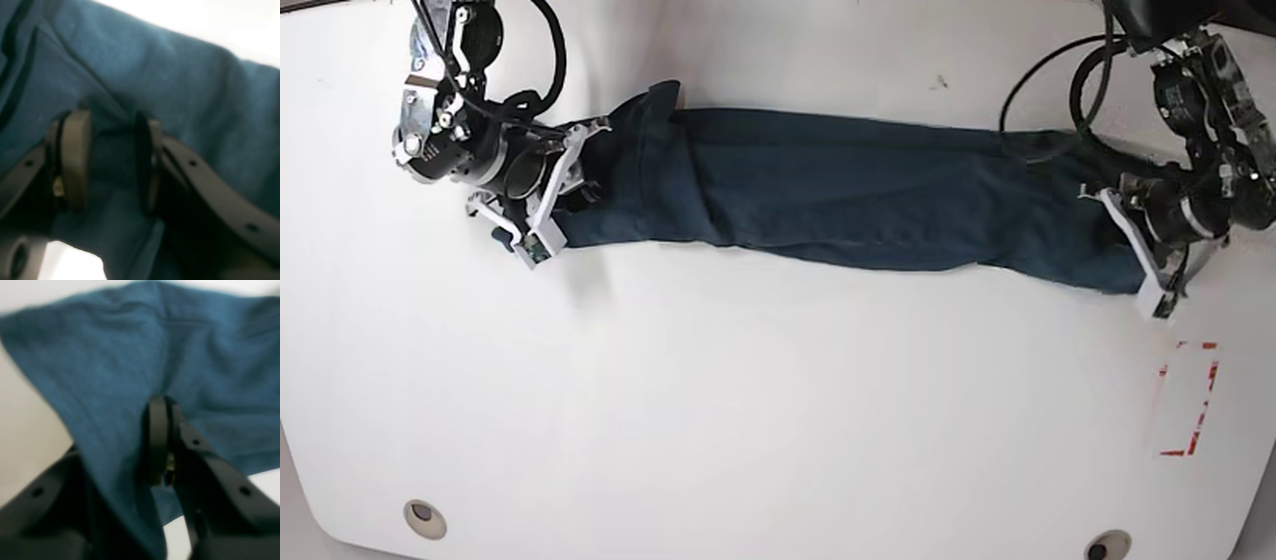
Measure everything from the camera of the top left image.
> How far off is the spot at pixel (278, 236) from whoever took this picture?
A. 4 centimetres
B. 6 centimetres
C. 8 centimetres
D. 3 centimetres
B
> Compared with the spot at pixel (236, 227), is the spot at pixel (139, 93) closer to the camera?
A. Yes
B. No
B
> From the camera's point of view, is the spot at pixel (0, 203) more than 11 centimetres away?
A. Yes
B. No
B
